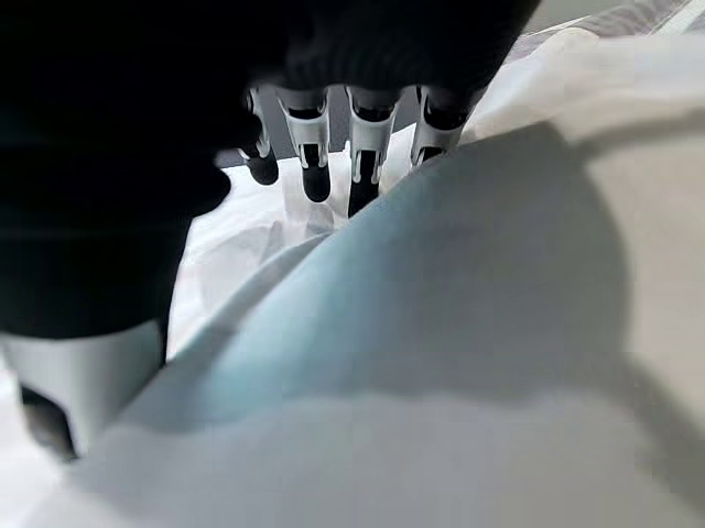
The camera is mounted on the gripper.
Find the depth of point (670, 84). Use mm. About 129mm.
Give me the depth of point (340, 65). Use mm. About 65mm.
Find the distance between point (478, 316) and the camera. Use mm. About 65mm.
So which is further, point (611, 158) or point (100, 330)? Point (611, 158).
From where this photo was taken, how far away is point (162, 298) in mm? About 75mm.
How much is the distance from point (670, 84) to point (478, 316) in mm? About 148mm.
How far is point (30, 416) from where the picture was taken in mm? About 70mm.
